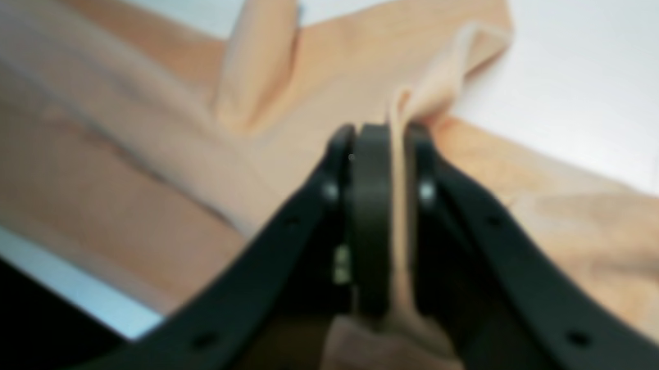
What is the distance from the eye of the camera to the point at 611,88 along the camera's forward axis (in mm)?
174

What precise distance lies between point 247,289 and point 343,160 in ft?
0.140

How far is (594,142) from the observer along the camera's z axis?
175mm

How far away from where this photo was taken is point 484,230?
78mm

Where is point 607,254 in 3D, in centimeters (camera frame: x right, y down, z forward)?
(9.6, 2.4, 14.3)

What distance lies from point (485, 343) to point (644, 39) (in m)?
0.167

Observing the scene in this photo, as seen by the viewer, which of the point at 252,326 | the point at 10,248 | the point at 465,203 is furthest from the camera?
the point at 10,248

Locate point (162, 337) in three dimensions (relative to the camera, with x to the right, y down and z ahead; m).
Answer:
(-0.021, 0.020, 0.062)

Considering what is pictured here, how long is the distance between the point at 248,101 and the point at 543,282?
0.152m

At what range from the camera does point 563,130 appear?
0.180 meters

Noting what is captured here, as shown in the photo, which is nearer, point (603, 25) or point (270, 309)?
point (270, 309)

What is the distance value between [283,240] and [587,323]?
1.96 inches

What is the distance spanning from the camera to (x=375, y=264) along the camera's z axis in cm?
9.5

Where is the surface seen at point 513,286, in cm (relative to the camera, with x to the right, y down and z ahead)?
(2.7, 1.5, 6.4)

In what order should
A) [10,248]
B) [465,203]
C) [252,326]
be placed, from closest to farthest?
[252,326]
[465,203]
[10,248]

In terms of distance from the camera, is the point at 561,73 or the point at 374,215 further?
the point at 561,73

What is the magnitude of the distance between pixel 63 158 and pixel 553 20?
237 millimetres

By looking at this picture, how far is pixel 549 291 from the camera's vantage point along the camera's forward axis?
0.062 m

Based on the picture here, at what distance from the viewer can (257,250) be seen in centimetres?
7.9

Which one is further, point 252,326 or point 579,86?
point 579,86

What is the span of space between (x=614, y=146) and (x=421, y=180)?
126 mm

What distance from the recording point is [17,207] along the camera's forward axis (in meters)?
0.244

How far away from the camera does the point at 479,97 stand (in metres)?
0.194
